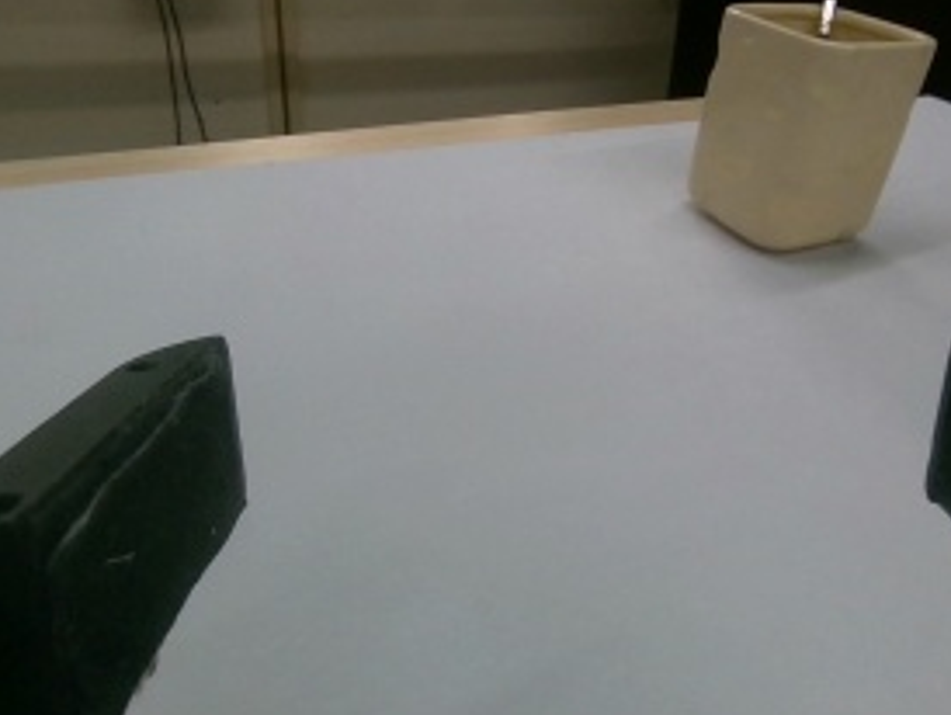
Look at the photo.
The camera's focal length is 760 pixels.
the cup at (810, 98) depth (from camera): 34.5 cm.
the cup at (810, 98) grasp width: 9.7 cm.
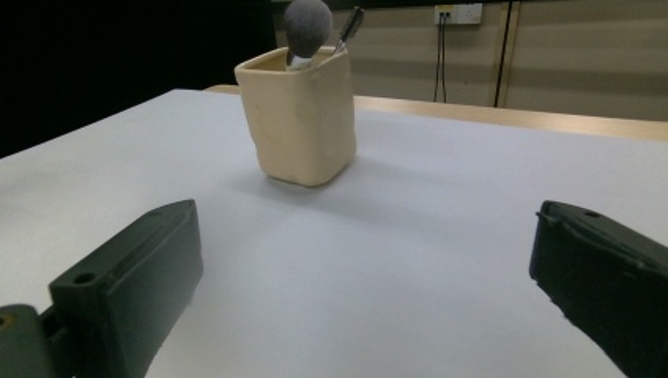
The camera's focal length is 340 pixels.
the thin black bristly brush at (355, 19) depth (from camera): 28.4 cm.
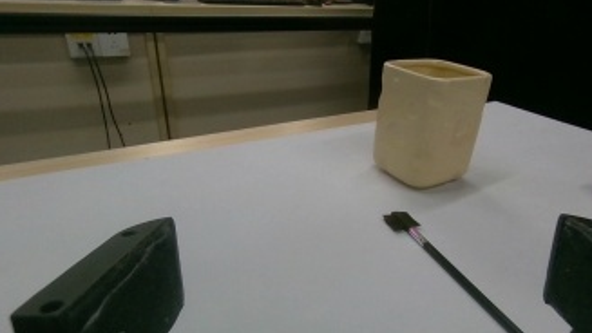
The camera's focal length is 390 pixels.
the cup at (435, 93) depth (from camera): 33.5 cm.
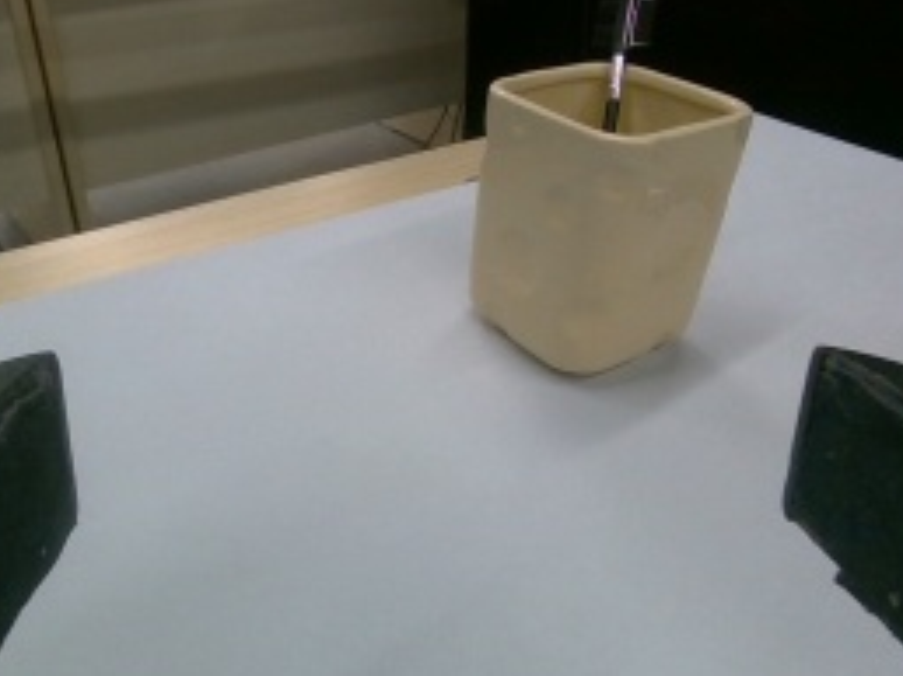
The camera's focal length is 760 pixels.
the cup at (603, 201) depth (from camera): 27.3 cm.
